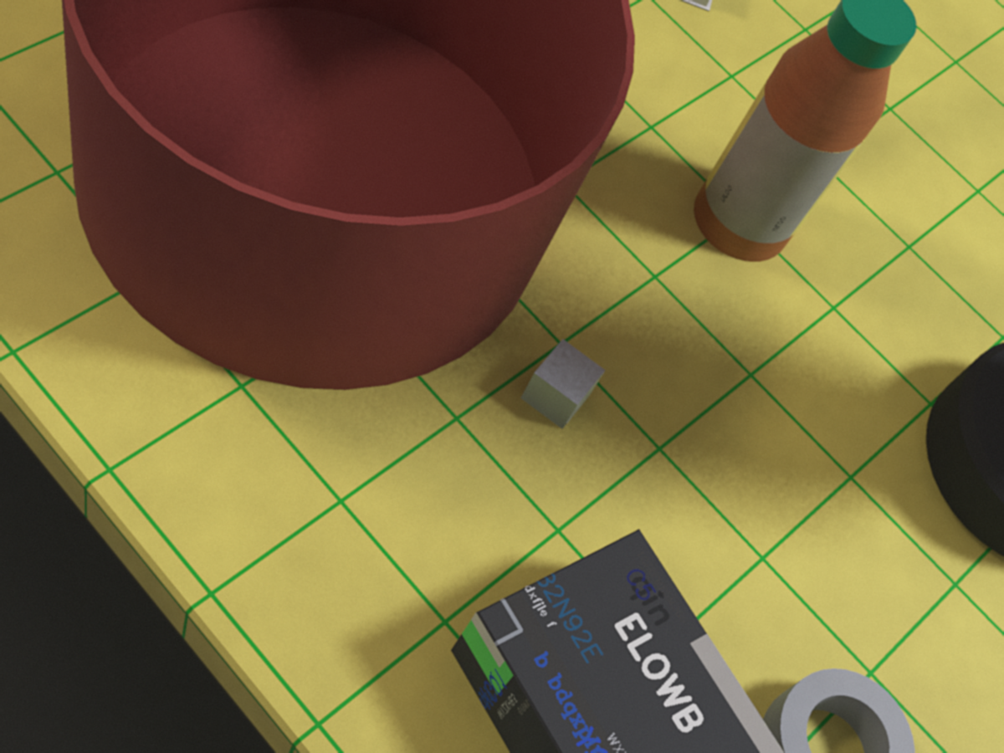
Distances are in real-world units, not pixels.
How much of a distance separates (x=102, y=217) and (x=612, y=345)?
0.21m

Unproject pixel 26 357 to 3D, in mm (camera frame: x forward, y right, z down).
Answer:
(515, -174, -7)

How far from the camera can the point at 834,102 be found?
537 mm

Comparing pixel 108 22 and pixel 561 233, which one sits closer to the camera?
pixel 108 22

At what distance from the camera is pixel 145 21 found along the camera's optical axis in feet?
1.89

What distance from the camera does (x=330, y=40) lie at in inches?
24.38

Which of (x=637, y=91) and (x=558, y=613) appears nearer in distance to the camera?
(x=558, y=613)

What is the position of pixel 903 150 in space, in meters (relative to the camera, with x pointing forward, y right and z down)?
(0.680, 0.194, -0.110)

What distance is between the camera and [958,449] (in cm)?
56.7

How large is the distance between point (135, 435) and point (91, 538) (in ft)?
2.83

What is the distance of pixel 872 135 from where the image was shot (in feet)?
2.23

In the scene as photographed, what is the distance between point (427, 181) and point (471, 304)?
0.10m

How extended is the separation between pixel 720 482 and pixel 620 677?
122mm

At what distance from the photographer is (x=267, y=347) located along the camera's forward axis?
0.51m

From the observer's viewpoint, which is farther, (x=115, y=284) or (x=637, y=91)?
(x=637, y=91)

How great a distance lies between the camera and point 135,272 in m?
0.51

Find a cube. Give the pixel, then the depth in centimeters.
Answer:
(562, 383), 54.2 centimeters

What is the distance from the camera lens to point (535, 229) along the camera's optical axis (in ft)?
1.62
